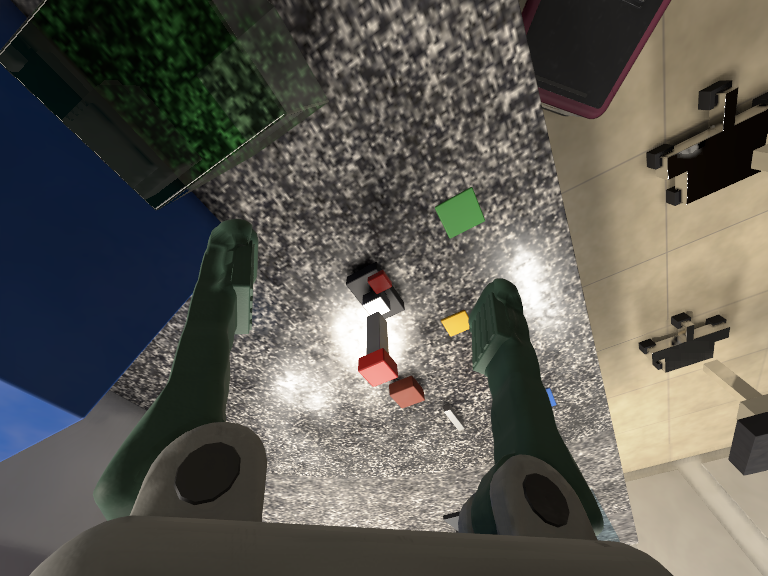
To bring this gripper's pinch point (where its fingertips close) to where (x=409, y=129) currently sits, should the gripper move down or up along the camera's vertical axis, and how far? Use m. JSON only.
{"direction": "up", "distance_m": 0.201}

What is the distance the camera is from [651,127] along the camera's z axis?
46.82 inches

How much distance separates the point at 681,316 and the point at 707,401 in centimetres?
118.7

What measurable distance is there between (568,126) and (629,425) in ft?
8.442

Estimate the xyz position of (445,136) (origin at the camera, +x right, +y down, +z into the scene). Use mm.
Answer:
(81, -200, 387)

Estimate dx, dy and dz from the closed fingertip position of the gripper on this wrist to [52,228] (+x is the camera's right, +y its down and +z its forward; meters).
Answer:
(-0.273, -0.045, 0.110)

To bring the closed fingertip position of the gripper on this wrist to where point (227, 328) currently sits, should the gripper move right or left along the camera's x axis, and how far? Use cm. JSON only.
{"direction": "left", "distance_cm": 3.9}

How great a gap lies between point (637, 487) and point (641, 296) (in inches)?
94.10

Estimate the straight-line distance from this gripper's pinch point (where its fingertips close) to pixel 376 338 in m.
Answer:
0.273

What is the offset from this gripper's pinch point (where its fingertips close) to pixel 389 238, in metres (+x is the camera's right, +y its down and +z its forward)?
(0.013, -0.074, 0.330)

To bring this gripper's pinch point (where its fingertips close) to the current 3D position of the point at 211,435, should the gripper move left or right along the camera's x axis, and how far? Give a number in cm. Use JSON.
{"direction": "left", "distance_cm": 2.7}

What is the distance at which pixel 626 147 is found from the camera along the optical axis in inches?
48.37

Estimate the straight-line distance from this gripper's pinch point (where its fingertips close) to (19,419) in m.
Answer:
0.282

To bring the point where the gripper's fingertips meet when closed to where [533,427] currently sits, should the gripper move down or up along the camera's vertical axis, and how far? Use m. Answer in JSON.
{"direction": "down", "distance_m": 0.042}

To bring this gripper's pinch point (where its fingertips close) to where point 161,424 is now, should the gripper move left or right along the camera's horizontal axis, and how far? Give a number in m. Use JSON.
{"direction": "left", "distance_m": 0.037}

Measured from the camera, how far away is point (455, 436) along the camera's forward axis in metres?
0.805

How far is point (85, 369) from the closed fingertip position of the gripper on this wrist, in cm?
25.0

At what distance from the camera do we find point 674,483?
2718 millimetres

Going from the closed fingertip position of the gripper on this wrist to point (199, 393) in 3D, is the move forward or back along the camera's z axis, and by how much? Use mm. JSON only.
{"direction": "back", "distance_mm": 75}

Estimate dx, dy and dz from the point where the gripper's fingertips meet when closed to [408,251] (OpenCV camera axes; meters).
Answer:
(0.045, -0.055, 0.345)
